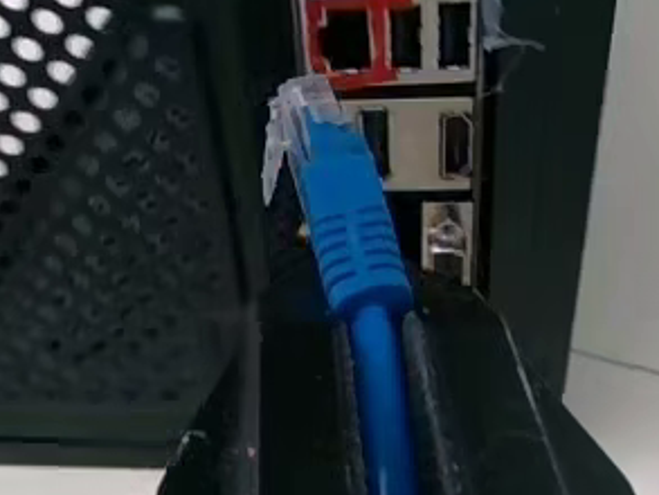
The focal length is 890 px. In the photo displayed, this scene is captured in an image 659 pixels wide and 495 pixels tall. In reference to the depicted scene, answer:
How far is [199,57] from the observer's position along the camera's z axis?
0.532 feet

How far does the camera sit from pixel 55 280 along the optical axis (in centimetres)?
20.0

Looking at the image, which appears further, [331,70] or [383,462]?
[331,70]

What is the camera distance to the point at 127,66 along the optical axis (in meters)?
0.164

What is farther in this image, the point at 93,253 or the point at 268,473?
the point at 93,253

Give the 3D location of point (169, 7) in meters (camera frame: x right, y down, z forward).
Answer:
(-0.029, -0.043, 0.156)

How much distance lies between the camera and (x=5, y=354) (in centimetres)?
21.5

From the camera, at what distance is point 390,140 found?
17.2 centimetres

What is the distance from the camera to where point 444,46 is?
0.525 feet

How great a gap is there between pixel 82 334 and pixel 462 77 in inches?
4.28

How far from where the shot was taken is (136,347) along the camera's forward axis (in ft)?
0.694

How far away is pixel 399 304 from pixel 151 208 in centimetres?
11.9

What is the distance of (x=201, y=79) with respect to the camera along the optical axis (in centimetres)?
16.5

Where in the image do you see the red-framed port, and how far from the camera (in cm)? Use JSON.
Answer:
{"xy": [349, 28], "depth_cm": 15.8}

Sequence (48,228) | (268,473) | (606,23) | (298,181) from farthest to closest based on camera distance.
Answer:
(48,228), (606,23), (298,181), (268,473)

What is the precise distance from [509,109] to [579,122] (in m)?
0.013

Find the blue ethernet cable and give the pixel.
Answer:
(376, 460)

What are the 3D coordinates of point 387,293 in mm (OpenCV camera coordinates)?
(5, 4, 76)
